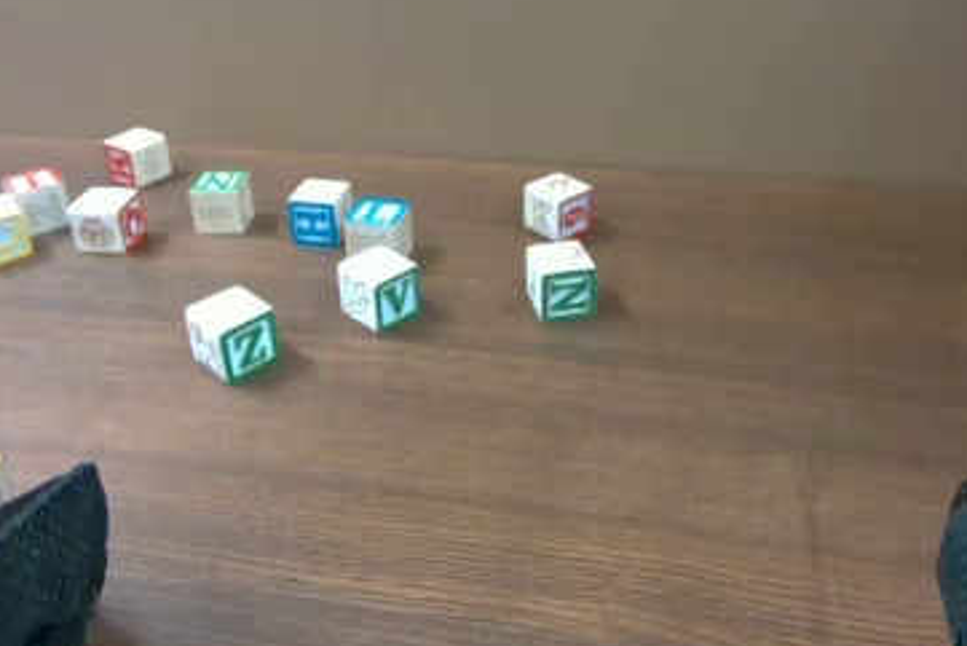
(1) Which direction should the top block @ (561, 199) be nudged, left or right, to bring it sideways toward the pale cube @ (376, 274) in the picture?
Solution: left
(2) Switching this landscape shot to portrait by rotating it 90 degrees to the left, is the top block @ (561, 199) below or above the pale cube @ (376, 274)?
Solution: above
